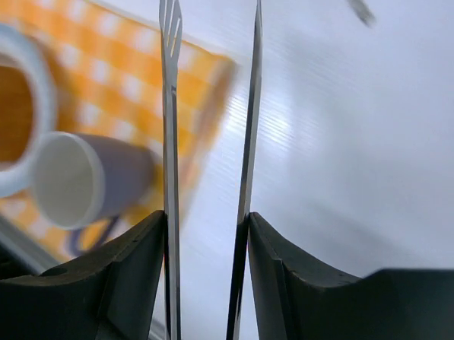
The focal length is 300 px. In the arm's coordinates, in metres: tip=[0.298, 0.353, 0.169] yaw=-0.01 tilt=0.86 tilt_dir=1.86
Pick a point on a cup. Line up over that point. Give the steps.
Cup: at (90, 176)
Where the gripper would land: (263, 191)
Error right in the image ≈ -0.133 m
Error up in the image ≈ 0.016 m
Image right, in the arm's axes = (cos(yaw), sin(yaw)) = (cos(-0.01), sin(-0.01)) = (1.000, -0.010)
Image up, in the arm's axes = (-sin(yaw), cos(yaw)) = (0.010, 1.000)
Move = error right * image right + error up * image up = -0.133 * (1.000, -0.010) + 0.016 * (0.010, 1.000) = (-0.133, 0.017) m
New position = tip + move = (0.298, 0.353) + (-0.133, 0.017) = (0.165, 0.370) m
Length of the move = sqrt((-0.133)^2 + 0.017^2) = 0.134 m
Lined up before the move (within 0.02 m)? 0.134 >= 0.02, so no
